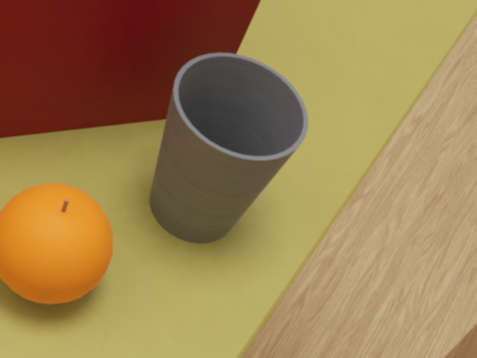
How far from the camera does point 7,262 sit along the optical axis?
577 mm

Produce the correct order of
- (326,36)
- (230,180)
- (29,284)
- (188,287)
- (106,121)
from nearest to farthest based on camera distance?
(29,284) < (230,180) < (188,287) < (106,121) < (326,36)

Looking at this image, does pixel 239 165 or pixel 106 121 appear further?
pixel 106 121

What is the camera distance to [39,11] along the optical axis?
600 mm

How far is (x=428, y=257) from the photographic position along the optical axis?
1799mm

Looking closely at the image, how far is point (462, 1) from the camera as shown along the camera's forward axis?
0.949m

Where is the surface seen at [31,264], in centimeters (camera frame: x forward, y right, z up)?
(57.0, -11.3, -4.7)

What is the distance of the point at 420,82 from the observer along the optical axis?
0.857 m

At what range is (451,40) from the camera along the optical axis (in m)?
0.906

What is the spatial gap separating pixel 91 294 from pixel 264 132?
5.91 inches

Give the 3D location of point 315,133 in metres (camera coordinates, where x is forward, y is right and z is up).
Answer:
(0.779, 0.058, 0.034)

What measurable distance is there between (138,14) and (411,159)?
4.465 ft

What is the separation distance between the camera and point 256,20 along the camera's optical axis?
0.838 m

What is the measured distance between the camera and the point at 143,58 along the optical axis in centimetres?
67.3

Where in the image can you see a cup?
(233, 120)

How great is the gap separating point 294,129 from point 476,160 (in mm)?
1423

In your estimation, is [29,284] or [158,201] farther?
[158,201]

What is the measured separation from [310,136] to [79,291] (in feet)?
0.831
